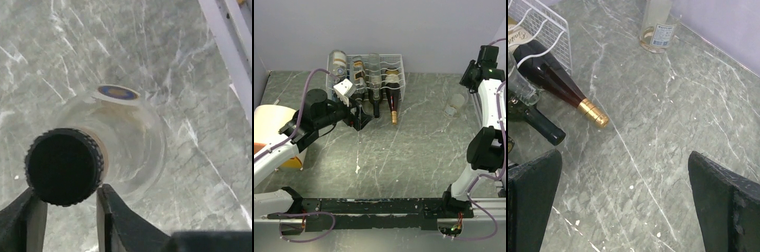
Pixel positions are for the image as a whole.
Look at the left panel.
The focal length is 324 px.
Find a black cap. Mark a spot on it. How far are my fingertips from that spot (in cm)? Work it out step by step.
Where the fingertips would meet: at (71, 190), depth ≈ 14.9 cm
Black cap: at (64, 162), depth ≈ 11.9 cm
Ahead = object depth - fingertip depth = 11.9 - 14.9 = -3.0 cm
Right of the fingertips ≈ -0.1 cm
Down from the fingertips ≈ -1.4 cm
Distance = sqrt(ahead^2 + right^2 + down^2) = sqrt((-3.0)^2 + (-0.1)^2 + (-1.4)^2) = 3.3 cm
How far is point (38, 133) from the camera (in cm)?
38.0
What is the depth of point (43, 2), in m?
0.37
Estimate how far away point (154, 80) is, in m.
0.35
